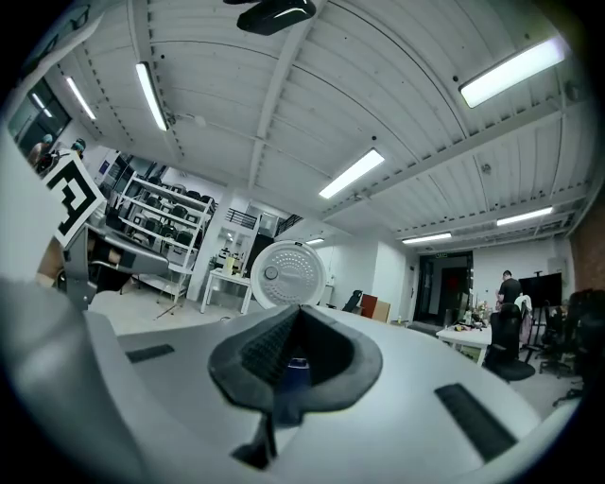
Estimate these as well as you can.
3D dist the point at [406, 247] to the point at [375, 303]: 7.2 ft
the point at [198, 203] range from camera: 7.2 ft
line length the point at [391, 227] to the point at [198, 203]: 14.6 ft
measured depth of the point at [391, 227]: 11.2 ft
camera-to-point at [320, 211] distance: 12.1 ft
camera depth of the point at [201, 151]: 7.5 ft
